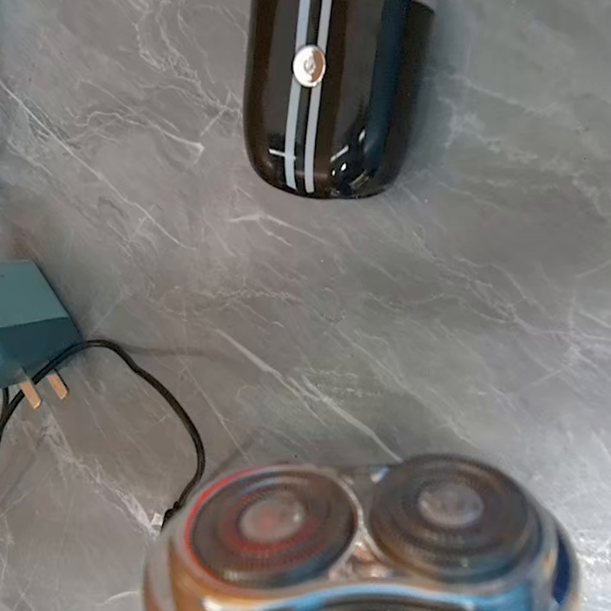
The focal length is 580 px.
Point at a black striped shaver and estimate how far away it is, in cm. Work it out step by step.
Location: (336, 84)
Edges: (247, 55), (422, 71)
Size in the image = sqrt((422 - 247)^2 + (71 - 55)^2) = 176 px
Actual size ≈ 5.2 cm
Depth = focal length * actual size / size in the image = 580 * 5.2 / 176 = 17.1 cm
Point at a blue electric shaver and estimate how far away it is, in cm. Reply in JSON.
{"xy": [361, 561], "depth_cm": 6.9}
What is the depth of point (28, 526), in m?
0.30
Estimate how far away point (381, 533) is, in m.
0.07
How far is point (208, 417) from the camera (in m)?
0.24
